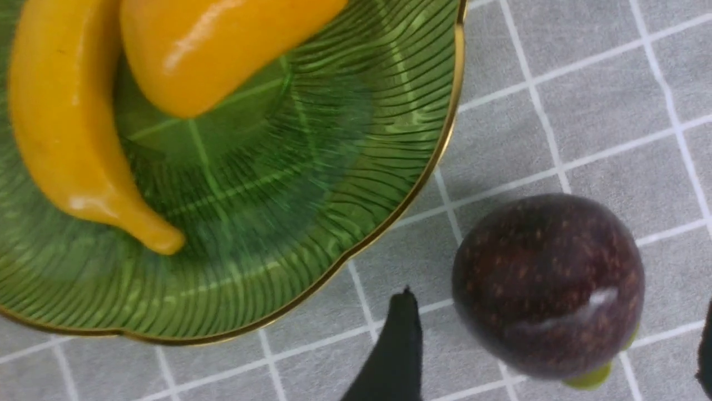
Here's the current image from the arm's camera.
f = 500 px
<question>how far the mangosteen at x=548, y=278 from point x=390, y=57
In inches, please. Roughly is fine. Leave out the unit.</question>
<answer>4</answer>
<question>Any idea how far point x=400, y=169 is from point x=547, y=269 (inches)? Roughly is fine. Leave out the unit.</question>
<answer>3</answer>
<question>With the mangosteen at x=548, y=278 as zero, what's the depth of point x=473, y=52 (inches)? Roughly is fine. Leave out the unit.</question>
<answer>2</answer>
<question>How far from the camera would you say point x=400, y=169 is (inches)? Roughly is fine. Leave out the unit.</question>
<answer>8</answer>
